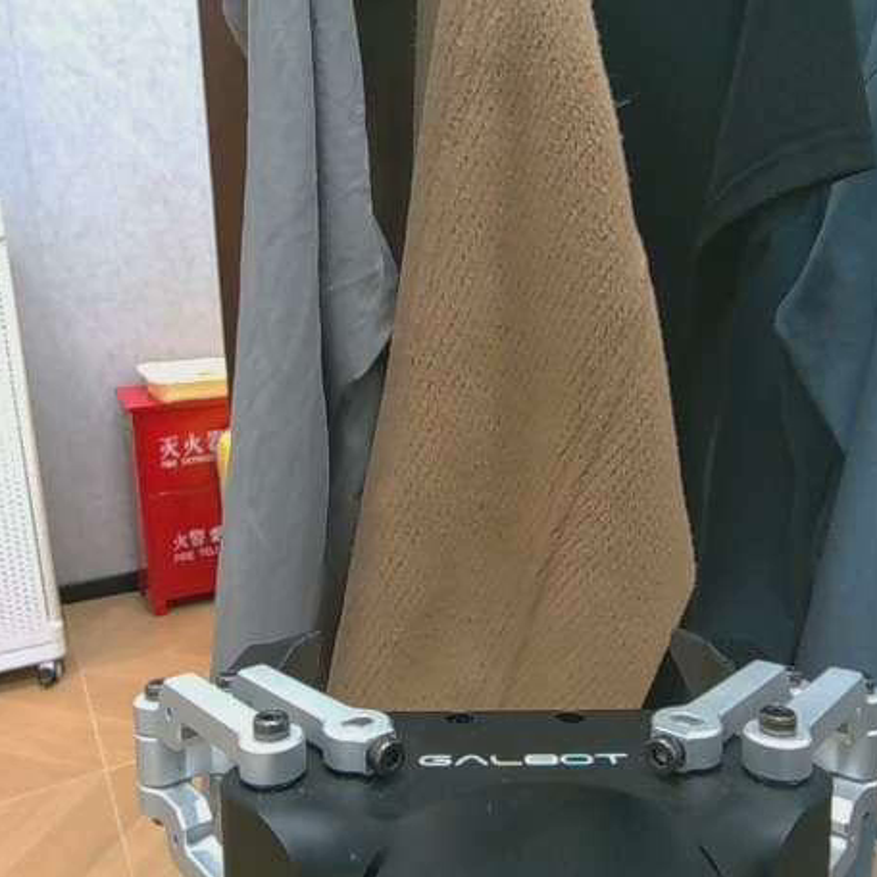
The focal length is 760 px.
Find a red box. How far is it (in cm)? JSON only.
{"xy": [175, 437], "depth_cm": 188.9}
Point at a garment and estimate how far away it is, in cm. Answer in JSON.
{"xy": [522, 572], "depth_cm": 33.2}
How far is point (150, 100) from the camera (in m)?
1.86
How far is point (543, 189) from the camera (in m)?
0.30
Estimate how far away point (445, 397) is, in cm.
28.7
